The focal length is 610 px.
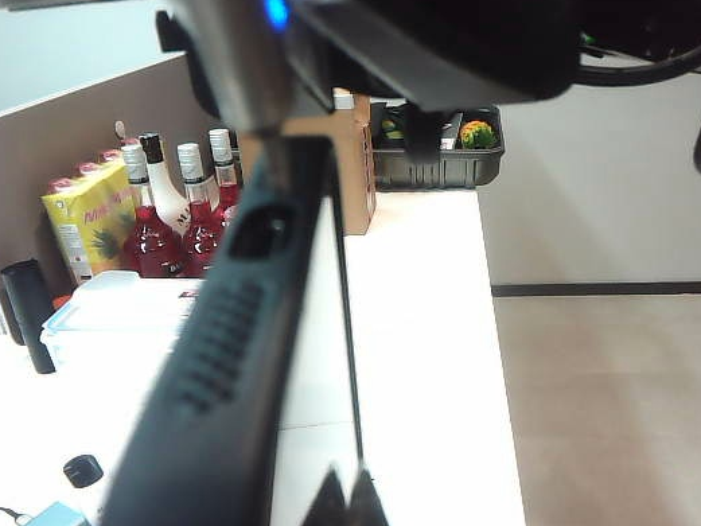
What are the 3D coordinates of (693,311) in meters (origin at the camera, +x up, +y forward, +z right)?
(-0.193, 2.381, 1.367)

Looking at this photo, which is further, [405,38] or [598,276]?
[598,276]

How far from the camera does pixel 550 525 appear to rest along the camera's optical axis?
5.029ft

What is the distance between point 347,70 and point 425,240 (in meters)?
1.112

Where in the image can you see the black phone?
[230, 371]

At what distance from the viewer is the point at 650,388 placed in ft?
6.500

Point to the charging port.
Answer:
(261, 233)

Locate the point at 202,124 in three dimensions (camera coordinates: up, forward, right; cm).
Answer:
(34.7, 154.7, -36.9)

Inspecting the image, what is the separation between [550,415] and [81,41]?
2.030 metres

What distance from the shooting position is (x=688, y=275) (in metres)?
2.484

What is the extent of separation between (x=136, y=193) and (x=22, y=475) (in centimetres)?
43.6

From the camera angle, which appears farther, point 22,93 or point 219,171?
point 22,93

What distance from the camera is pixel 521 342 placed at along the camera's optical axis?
2.293 meters

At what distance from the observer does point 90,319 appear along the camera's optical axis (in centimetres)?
80.8

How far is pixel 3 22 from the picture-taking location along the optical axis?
2175 mm

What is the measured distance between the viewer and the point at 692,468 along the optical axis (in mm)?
1656

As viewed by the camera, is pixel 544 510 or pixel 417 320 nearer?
pixel 417 320

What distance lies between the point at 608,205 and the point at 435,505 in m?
2.057

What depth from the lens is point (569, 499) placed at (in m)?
1.602
